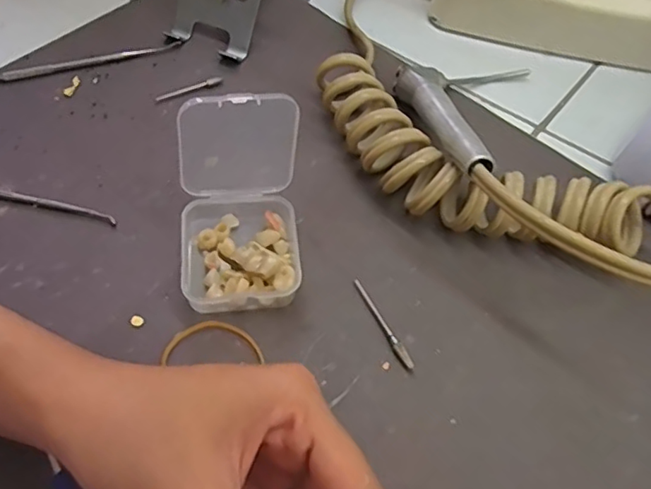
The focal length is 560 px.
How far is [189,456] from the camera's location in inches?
6.82

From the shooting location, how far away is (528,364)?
0.27 meters

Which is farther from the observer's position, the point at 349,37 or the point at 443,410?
the point at 349,37

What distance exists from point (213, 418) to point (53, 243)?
15.0 cm

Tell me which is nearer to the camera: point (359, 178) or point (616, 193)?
point (616, 193)

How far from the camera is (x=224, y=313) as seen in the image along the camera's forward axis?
0.27 metres

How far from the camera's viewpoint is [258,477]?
200mm

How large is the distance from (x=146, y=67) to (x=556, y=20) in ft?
0.86

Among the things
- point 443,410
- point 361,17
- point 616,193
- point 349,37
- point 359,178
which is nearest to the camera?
point 443,410

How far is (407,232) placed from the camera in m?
0.30

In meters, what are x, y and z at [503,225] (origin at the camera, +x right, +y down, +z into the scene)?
(0.084, -0.010, 0.285)

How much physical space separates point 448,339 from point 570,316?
0.06 m

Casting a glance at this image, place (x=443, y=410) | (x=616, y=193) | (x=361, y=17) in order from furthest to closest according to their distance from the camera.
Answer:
(x=361, y=17) > (x=616, y=193) > (x=443, y=410)

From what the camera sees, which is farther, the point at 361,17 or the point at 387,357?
the point at 361,17

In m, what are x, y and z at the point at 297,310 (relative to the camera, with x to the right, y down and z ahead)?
(-0.014, 0.031, 0.272)

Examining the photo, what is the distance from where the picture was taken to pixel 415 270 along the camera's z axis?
0.29m

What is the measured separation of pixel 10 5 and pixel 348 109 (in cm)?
28.6

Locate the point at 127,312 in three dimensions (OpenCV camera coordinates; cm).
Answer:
(-9.4, 3.3, 25.9)

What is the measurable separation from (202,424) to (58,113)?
9.25 inches

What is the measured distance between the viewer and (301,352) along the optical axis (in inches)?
10.24

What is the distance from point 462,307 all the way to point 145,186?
0.17m

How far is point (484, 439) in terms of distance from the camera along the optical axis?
25.0cm

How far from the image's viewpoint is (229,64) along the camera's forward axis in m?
0.36
